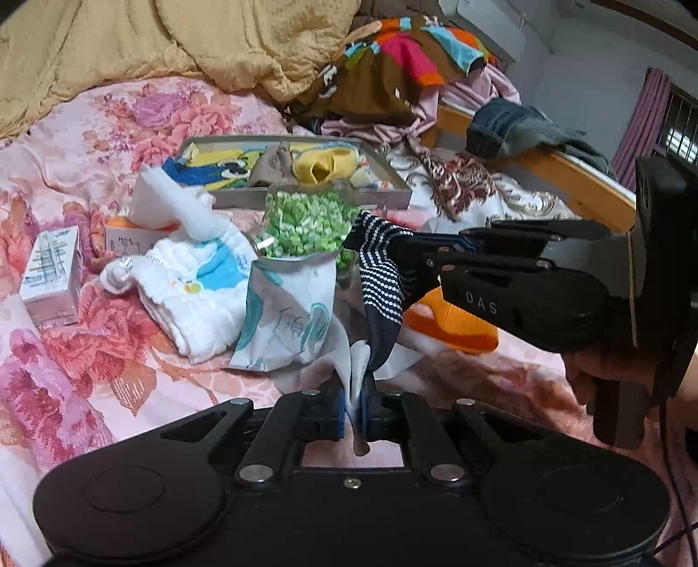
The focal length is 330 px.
### What's nearer the camera in this picture, point (x=374, y=261) or point (x=399, y=25)?
For point (x=374, y=261) versus point (x=399, y=25), closer to the camera is point (x=374, y=261).

### Point (x=234, y=117) is how far from the camera, in centimeters? No need to be exact.
Looking through the camera, point (x=234, y=117) is about 61 cm away.

### What's the camera's distance to point (x=562, y=425), in centimeters? No need to be exact.
The depth at point (x=562, y=425) is 21 cm.

### Estimate the true distance between point (x=399, y=25) and point (x=147, y=331). Answer in centimeters. No need to be exact.
A straight line from point (x=399, y=25) to point (x=147, y=331) would be 89 cm long.

### Can you estimate how far point (x=234, y=117) is from point (x=87, y=264), in centimeters? No need to be exact.
Point (x=87, y=264) and point (x=234, y=117) sit about 52 cm from each other.

